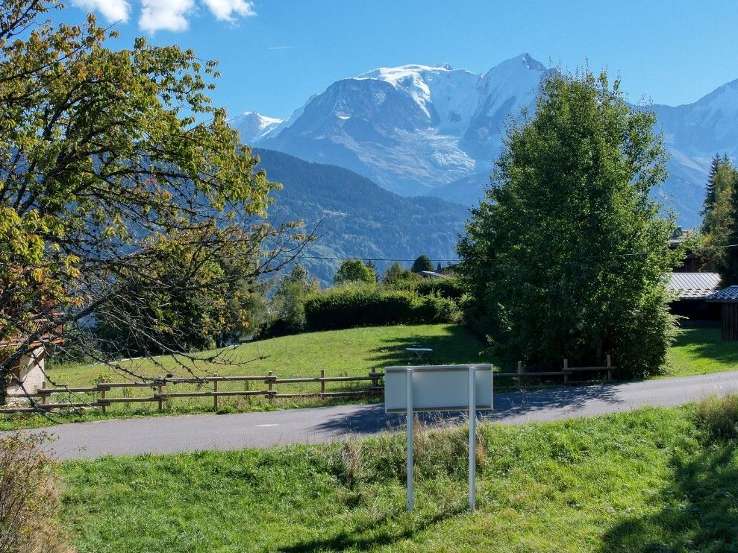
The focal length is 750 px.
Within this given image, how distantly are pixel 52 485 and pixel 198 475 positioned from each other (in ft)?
11.6

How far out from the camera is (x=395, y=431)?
59.3 ft

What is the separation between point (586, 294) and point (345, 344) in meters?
23.0

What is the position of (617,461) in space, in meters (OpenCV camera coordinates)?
(4.98, 3.75, 15.86)

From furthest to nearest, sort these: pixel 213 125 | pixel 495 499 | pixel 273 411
1. pixel 273 411
2. pixel 495 499
3. pixel 213 125

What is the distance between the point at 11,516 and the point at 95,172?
5.11m

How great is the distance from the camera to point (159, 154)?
11.3 meters

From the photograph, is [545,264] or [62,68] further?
[545,264]

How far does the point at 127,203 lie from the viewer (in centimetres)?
1180

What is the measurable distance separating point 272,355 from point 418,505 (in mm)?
31366

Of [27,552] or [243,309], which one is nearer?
[27,552]

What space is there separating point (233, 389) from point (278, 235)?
18878 millimetres

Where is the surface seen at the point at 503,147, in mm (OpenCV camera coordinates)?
(7946, -7806, 46140)

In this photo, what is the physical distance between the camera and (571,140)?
2870 cm

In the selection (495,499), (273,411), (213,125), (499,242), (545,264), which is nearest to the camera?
(213,125)

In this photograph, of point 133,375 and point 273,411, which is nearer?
point 133,375

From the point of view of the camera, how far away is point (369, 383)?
91.1 feet

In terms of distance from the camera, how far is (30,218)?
943cm

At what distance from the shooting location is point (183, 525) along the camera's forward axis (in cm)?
1267

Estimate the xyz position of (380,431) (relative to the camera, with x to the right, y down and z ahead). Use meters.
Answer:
(0.25, 3.85, 18.93)

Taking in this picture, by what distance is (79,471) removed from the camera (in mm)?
15066

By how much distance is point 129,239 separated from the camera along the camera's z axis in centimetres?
1259

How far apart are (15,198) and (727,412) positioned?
15621mm
